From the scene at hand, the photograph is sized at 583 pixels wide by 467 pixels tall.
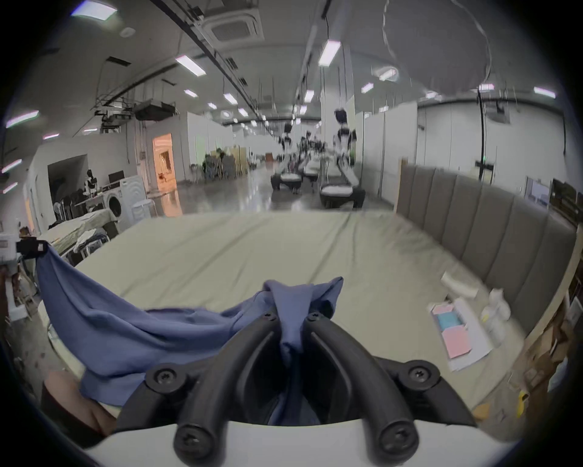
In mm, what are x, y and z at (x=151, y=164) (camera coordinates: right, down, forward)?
(-6333, -3127, 5702)

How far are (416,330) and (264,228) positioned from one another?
2.477ft

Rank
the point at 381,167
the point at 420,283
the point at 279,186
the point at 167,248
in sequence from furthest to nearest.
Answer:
the point at 279,186
the point at 381,167
the point at 167,248
the point at 420,283

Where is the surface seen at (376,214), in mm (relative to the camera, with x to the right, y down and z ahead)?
(558, -123, 1035)

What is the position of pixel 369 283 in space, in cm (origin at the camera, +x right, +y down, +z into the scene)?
(23.4, 15.1, 47.3)

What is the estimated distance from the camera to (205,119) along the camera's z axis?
6.45m

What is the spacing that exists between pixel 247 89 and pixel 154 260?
958.1 cm

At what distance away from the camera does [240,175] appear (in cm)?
712.7

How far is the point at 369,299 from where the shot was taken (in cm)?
41.8

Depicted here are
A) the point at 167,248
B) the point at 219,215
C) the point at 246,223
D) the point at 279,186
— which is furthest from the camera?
the point at 279,186

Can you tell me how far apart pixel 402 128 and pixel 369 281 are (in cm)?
292.0

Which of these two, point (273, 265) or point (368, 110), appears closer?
point (273, 265)

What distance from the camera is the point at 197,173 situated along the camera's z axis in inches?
247.51

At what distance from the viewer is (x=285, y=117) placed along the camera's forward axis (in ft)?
23.57

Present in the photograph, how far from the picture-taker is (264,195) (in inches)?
149.60

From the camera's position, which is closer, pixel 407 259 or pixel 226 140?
pixel 407 259

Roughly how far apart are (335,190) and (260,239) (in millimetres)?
2061

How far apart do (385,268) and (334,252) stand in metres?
0.20

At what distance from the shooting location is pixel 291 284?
0.48m

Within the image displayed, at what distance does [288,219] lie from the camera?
0.97m

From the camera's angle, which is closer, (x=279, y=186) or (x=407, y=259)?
(x=407, y=259)

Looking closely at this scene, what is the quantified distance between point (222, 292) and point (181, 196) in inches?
203.96

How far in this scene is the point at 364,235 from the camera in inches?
29.89
